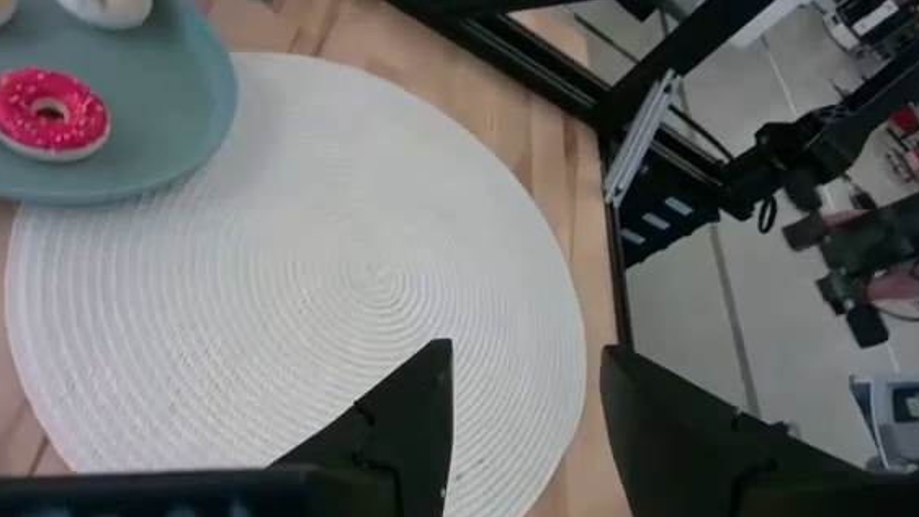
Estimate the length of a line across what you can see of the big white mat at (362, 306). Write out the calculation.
Physical size ≈ 36.6 cm
Opposite edges: (16, 220), (584, 362)
Apparent size = √((584 − 16)² + (362 − 220)²) = 585 px
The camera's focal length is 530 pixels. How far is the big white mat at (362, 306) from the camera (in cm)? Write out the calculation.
Depth = focal length × physical size ÷ apparent size = 530 × 36.6 ÷ 585 = 33.2 cm
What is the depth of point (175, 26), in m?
0.344
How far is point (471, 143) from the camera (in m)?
0.471
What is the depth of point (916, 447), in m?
1.445
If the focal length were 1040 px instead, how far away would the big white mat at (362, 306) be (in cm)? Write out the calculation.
Depth = focal length × physical size ÷ apparent size = 1040 × 36.6 ÷ 585 = 65.1 cm
